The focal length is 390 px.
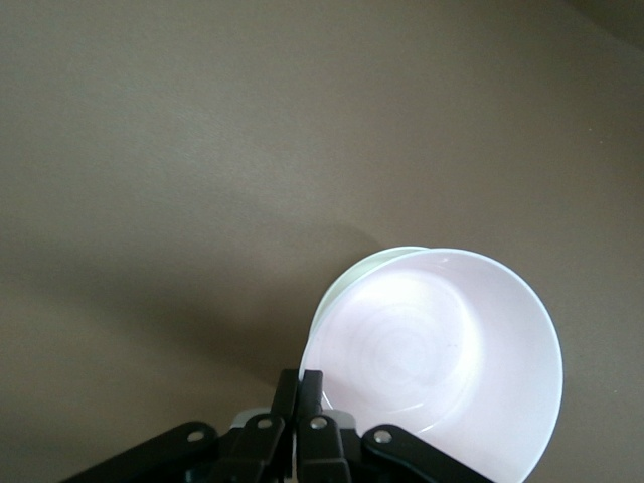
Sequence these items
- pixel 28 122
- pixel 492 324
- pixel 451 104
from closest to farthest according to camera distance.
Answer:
1. pixel 492 324
2. pixel 28 122
3. pixel 451 104

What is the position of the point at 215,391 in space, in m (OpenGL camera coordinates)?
(-0.071, -0.095, -0.253)

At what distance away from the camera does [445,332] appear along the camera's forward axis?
0.635ft

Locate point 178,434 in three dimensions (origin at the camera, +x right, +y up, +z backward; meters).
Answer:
(-0.041, -0.053, -0.109)

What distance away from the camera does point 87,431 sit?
238 mm

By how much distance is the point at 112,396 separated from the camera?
0.787 ft

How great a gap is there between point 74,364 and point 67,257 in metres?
0.066

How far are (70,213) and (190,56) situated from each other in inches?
4.68

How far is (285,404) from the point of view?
132mm

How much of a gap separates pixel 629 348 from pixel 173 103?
0.394m

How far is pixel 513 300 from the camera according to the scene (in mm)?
163

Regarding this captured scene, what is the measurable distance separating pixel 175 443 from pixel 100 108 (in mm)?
205

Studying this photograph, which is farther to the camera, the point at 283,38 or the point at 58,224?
the point at 283,38

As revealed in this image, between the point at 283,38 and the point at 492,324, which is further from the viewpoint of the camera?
the point at 283,38

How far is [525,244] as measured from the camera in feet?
0.966

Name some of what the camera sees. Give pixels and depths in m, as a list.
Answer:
- pink bowl (443,352): 0.195 m

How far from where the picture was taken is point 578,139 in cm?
29.8

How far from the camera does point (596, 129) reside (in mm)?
301
